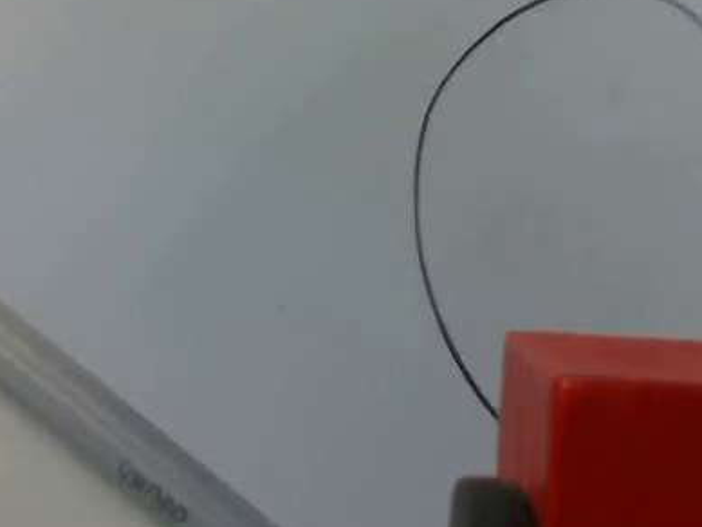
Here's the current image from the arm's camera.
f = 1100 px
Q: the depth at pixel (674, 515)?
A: That's 0.107 meters.
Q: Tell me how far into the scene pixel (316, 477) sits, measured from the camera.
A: 0.280 meters or so.
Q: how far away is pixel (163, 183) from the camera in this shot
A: It's 0.287 meters away.
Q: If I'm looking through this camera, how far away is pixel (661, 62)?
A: That's 0.278 meters.
